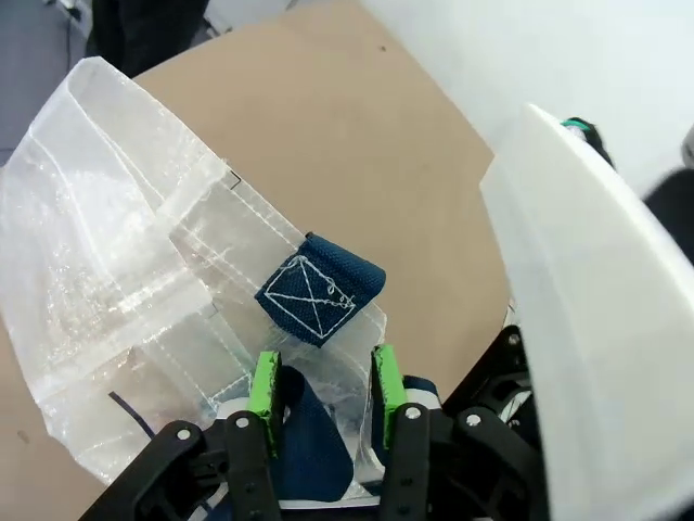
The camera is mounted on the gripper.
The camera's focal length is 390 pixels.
I need to know if the spot at pixel (420,152) is closer than 250 mm to the camera. Return a boolean. -> false
Say whether the spot at pixel (255,157) is located less than 300 mm from the camera that shot this. Return a boolean. -> false
How much is the distance from the spot at pixel (245,423) to the spot at pixel (68,348)? (Unit: mm) Tell me briefly. -> From the spot at pixel (245,423) to the spot at pixel (68,348) it is 206 mm.
In the actual world, the spot at pixel (420,152) is how far from the spot at pixel (78,379)? (Unit: mm) Tell me briefly. -> Straight-line distance, the spot at pixel (420,152) to the spot at pixel (78,379): 550 mm.
